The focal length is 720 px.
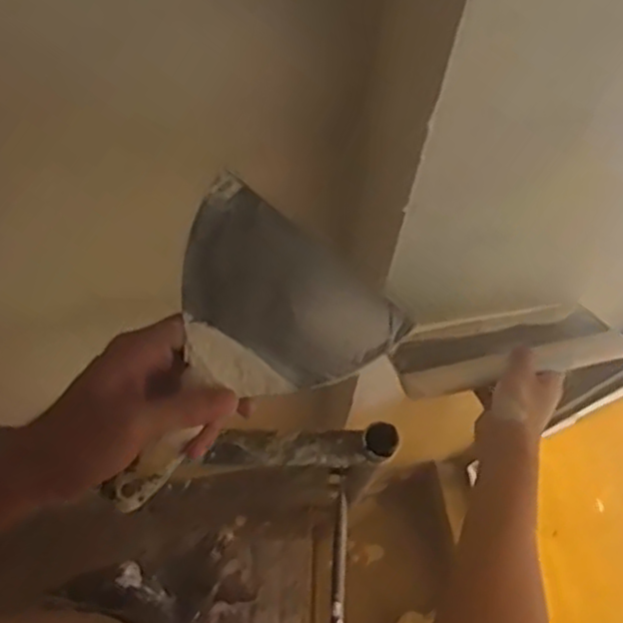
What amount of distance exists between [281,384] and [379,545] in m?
1.929

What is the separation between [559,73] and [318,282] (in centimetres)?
20.4

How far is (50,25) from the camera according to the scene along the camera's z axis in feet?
2.281

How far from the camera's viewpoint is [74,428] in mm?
409

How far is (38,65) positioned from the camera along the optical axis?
715 millimetres

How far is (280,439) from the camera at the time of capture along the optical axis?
2.735ft

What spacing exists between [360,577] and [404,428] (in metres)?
0.499

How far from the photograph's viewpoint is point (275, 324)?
0.436 metres

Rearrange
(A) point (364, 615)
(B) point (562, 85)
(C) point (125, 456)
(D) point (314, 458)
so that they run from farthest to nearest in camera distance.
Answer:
(A) point (364, 615), (D) point (314, 458), (B) point (562, 85), (C) point (125, 456)

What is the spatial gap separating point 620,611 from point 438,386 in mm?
927

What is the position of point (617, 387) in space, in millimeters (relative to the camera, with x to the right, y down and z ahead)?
(505, 127, 1188)

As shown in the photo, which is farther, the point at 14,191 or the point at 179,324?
the point at 14,191

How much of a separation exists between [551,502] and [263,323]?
1282 mm

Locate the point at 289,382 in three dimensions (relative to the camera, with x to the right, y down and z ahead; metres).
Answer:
(-0.014, 0.045, 0.445)

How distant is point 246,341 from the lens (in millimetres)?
438

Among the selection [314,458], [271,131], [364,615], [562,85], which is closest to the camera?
[562,85]

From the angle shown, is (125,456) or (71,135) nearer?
(125,456)

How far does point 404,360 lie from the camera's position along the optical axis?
815 millimetres

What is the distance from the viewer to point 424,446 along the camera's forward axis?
2.189m

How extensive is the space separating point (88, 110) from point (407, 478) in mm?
1711

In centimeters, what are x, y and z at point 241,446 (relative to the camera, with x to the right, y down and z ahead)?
(-8.3, 16.0, 83.8)

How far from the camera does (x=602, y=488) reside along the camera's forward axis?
4.563 ft

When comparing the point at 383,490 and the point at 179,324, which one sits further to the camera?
the point at 383,490
